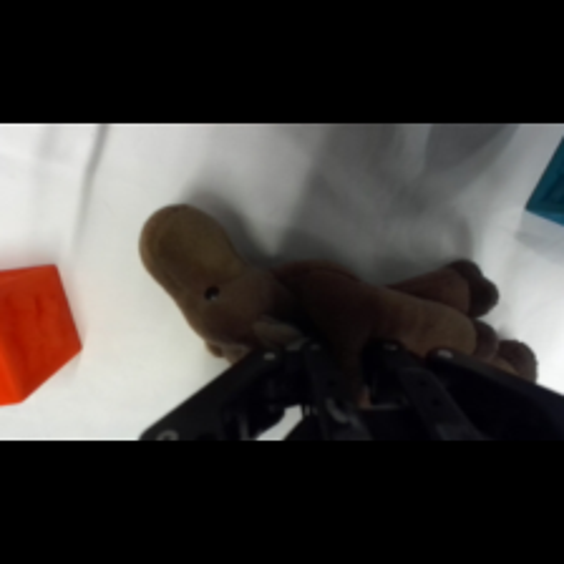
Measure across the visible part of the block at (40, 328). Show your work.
Physical span ~ 6.4 cm
Edge pixels: (40, 268), (40, 386)
Span in pixels = 386 - 268 = 118 px
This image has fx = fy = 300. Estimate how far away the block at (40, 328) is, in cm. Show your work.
Distance = focal length * physical span / span in pixels = 300 * 6.4 / 118 = 16.3 cm
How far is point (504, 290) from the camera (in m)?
0.195
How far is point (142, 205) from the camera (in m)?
0.171
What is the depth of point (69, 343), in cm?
18.4
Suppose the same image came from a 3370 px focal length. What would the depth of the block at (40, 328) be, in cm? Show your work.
Distance = focal length * physical span / span in pixels = 3370 * 6.4 / 118 = 182.8 cm
